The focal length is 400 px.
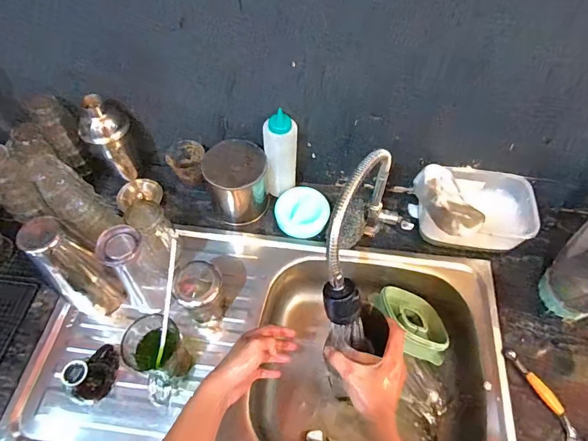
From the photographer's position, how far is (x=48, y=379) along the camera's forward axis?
0.636 meters

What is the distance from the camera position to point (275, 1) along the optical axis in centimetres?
54.9

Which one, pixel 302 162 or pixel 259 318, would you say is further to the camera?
pixel 302 162

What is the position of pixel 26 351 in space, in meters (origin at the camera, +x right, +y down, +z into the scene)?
(-0.423, 0.207, 0.651)

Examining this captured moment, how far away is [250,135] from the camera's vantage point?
2.453ft

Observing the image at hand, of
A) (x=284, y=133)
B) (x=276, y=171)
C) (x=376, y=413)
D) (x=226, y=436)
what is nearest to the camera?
(x=376, y=413)

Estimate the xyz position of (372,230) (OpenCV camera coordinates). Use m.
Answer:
(0.153, 0.018, 0.770)

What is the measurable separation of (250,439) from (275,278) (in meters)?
0.258

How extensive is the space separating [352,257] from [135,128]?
18.41 inches

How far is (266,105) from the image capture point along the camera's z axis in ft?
2.267

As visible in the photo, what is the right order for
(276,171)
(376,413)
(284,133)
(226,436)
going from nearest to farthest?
(376,413) < (226,436) < (284,133) < (276,171)

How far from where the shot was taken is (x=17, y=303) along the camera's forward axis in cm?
74.6

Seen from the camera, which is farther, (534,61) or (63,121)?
(63,121)

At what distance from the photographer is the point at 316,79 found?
637mm

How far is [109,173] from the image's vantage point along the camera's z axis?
849mm

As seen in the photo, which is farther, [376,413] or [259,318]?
[259,318]

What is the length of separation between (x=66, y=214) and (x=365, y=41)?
0.508 metres

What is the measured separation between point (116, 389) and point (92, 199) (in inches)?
11.65

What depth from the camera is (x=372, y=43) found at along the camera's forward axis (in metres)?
0.581

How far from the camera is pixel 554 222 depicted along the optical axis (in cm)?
80.6

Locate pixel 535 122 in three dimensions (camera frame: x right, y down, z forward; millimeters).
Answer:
(397, -162, 642)

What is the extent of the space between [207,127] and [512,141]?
21.67 inches

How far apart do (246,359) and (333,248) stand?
0.623 ft
